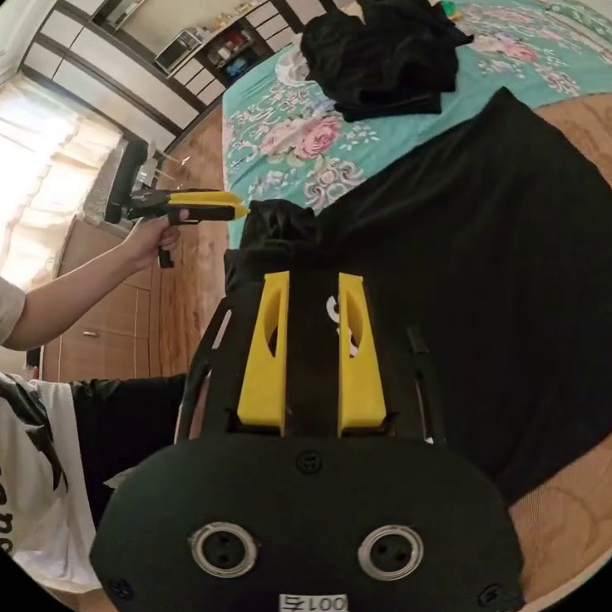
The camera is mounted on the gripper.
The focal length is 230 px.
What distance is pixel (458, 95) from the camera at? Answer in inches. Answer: 11 inches
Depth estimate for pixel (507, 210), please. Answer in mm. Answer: 220 millimetres
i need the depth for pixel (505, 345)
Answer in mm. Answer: 207 millimetres
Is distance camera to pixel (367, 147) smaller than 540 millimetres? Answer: yes
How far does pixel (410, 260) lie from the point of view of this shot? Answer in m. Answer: 0.28 metres
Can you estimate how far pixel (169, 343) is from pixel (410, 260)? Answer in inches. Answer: 65 inches
